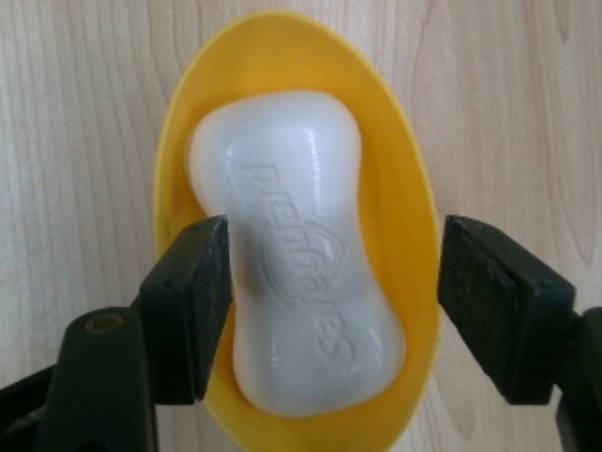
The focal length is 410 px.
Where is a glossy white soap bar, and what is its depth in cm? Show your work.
Location: (275, 144)
Edges: (261, 97), (329, 410)
Span in the image = √((329 − 261)² + (410 − 97)²) = 320 px
True span ≈ 9.2 cm
Depth = focal length × true span / span in the image = 410 × 9.2 / 320 = 11.8 cm
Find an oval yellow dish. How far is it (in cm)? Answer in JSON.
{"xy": [230, 70], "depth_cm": 13.1}
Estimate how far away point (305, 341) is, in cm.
11.5
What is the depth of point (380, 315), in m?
0.119
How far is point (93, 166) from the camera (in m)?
0.157
